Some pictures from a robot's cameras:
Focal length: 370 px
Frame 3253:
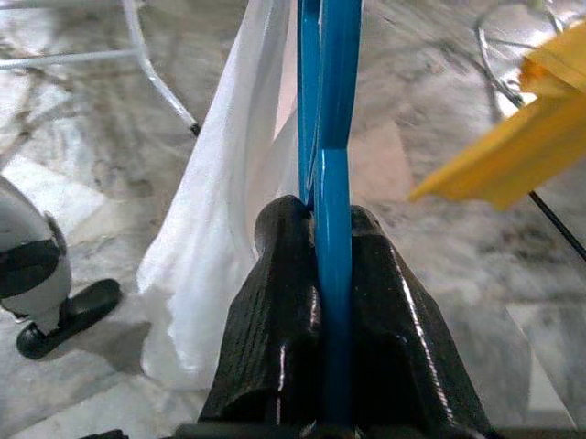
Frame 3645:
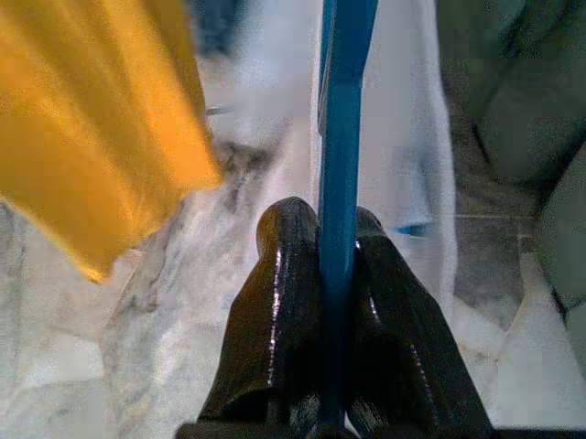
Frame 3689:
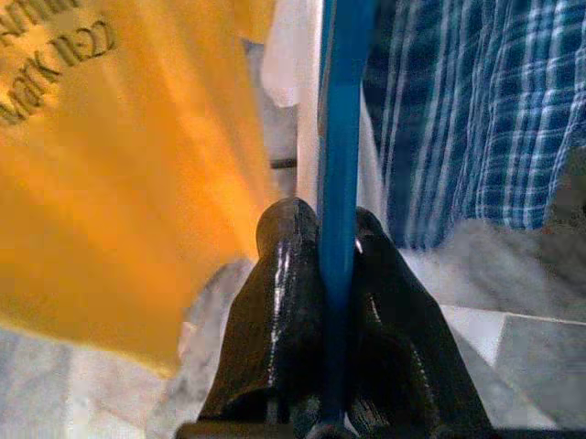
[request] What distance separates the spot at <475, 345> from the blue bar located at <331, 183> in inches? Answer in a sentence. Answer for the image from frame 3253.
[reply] The actual distance between the spot at <475, 345> and the blue bar located at <331, 183> is close to 38.4 inches.
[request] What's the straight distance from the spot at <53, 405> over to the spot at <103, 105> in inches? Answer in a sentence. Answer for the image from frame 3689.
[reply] The estimated distance from the spot at <103, 105> to the spot at <53, 405> is 28.8 inches.
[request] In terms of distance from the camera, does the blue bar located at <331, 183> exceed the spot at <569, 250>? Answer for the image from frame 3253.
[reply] Nope.
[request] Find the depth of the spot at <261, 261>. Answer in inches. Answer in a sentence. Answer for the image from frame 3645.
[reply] The camera is separated from the spot at <261, 261> by 2.7 inches.
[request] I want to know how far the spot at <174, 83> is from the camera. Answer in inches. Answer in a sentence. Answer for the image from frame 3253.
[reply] The spot at <174, 83> is at a depth of 42.0 inches.
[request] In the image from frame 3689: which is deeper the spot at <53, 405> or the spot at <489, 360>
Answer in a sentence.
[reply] Seen from the camera, of the spot at <53, 405> and the spot at <489, 360> the further one is the spot at <53, 405>.
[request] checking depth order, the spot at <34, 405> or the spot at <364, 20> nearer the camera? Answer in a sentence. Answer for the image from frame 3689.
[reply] Between the spot at <34, 405> and the spot at <364, 20>, the one closer to the camera is the spot at <364, 20>.
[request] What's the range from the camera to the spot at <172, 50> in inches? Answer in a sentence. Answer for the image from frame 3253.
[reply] The distance from the camera to the spot at <172, 50> is 44.7 inches.
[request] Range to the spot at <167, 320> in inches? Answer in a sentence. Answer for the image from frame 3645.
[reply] The camera sees the spot at <167, 320> at a depth of 29.6 inches.
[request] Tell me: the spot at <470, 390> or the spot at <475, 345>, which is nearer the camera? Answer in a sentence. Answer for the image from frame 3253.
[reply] When the spot at <470, 390> and the spot at <475, 345> are compared by distance to the camera, the closer is the spot at <470, 390>.
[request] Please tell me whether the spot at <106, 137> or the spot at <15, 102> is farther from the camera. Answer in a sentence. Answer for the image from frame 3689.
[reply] Of the pair the spot at <106, 137> and the spot at <15, 102>, the one farther out is the spot at <106, 137>.
